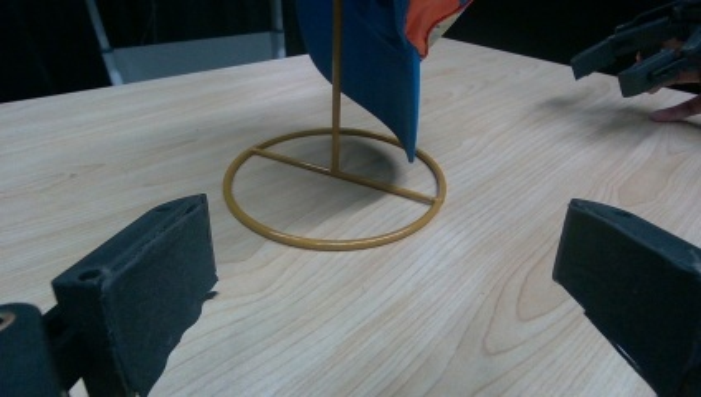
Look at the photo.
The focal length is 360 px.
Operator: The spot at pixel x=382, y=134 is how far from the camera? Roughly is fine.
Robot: 323 millimetres
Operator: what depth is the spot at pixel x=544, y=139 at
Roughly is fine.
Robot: 338 millimetres
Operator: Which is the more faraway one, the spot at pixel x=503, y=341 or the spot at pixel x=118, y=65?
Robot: The spot at pixel x=118, y=65
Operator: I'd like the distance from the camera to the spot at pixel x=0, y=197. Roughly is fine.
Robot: 235 millimetres
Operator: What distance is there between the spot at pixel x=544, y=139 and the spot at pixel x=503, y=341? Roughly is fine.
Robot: 245 millimetres
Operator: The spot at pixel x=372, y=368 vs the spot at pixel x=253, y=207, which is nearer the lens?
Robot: The spot at pixel x=372, y=368
